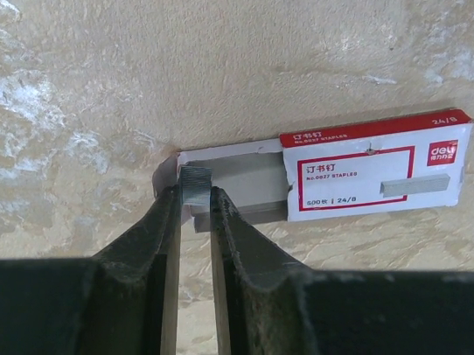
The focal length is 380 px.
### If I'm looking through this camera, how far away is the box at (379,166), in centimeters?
14.2 centimeters.

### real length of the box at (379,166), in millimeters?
65 millimeters.

